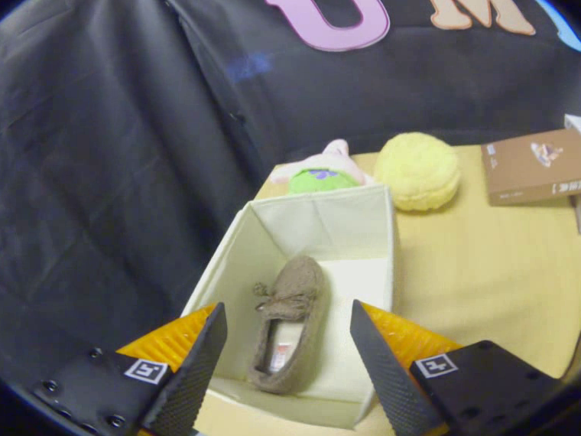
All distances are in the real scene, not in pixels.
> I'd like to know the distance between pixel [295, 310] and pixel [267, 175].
Approximately 72.4 cm.
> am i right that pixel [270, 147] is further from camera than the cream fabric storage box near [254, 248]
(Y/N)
Y
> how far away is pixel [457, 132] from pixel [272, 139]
About 59.8 cm, straight-line.
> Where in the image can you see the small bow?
[273, 307]
